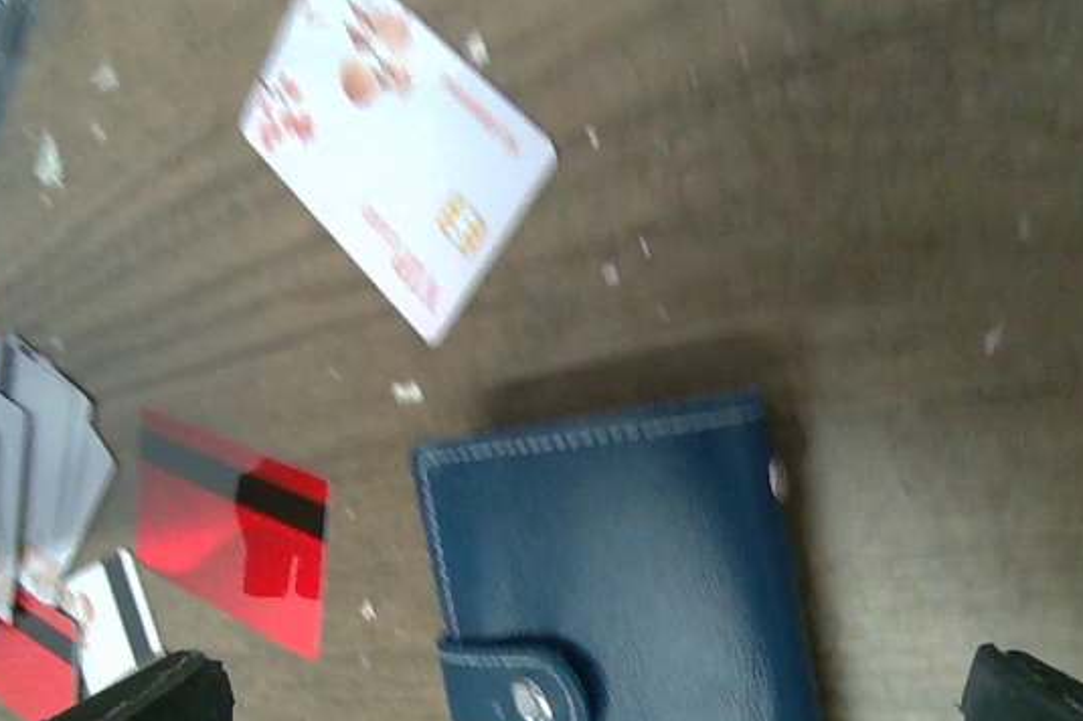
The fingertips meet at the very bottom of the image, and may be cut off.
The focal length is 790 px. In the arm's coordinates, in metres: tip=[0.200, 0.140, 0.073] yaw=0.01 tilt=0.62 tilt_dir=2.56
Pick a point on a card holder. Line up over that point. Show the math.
Card holder: at (632, 693)
Spot straight below the gripper: (732, 596)
Error right in the picture: about -0.017 m
Error up in the picture: about -0.021 m
Picture right, in the arm's axes = (cos(yaw), sin(yaw)) = (cos(0.01), sin(0.01)) = (1.000, 0.010)
Picture up, in the arm's axes = (-sin(yaw), cos(yaw)) = (-0.010, 1.000)
Move = error right * picture right + error up * picture up = -0.017 * (1.000, 0.010) + (-0.021) * (-0.010, 1.000) = (-0.017, -0.021) m
Target = tip + move = (0.200, 0.140) + (-0.017, -0.021) = (0.183, 0.119) m
Distance to move = sqrt((-0.017)^2 + (-0.021)^2) = 0.027 m
Already lined up (within 0.02 m)? 0.027 >= 0.02, so no
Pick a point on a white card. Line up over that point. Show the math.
White card: at (415, 163)
Spot straight below the gripper: (732, 596)
Error right in the picture: about -0.083 m
Error up in the picture: about 0.083 m
Picture right, in the arm's axes = (cos(yaw), sin(yaw)) = (cos(0.01), sin(0.01)) = (1.000, 0.010)
Picture up, in the arm's axes = (-sin(yaw), cos(yaw)) = (-0.010, 1.000)
Move = error right * picture right + error up * picture up = -0.083 * (1.000, 0.010) + 0.083 * (-0.010, 1.000) = (-0.084, 0.082) m
Target = tip + move = (0.200, 0.140) + (-0.084, 0.082) = (0.116, 0.222) m
Distance to move = sqrt((-0.084)^2 + 0.082^2) = 0.117 m
Already lined up (within 0.02 m)? 0.117 >= 0.02, so no
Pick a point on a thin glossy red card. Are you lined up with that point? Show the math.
Thin glossy red card: at (231, 517)
Spot straight below the gripper: (732, 596)
Error right in the picture: about -0.159 m
Error up in the picture: about -0.010 m, ignoring height (the point only appears above the landing spot because of the viewpoint)
Picture right, in the arm's axes = (cos(yaw), sin(yaw)) = (cos(0.01), sin(0.01)) = (1.000, 0.010)
Picture up, in the arm's axes = (-sin(yaw), cos(yaw)) = (-0.010, 1.000)
Move = error right * picture right + error up * picture up = -0.159 * (1.000, 0.010) + (-0.010) * (-0.010, 1.000) = (-0.159, -0.012) m
Target = tip + move = (0.200, 0.140) + (-0.159, -0.012) = (0.041, 0.128) m
Distance to move = sqrt((-0.159)^2 + (-0.012)^2) = 0.159 m
Lined up (within 0.02 m)? 0.159 >= 0.02, so no
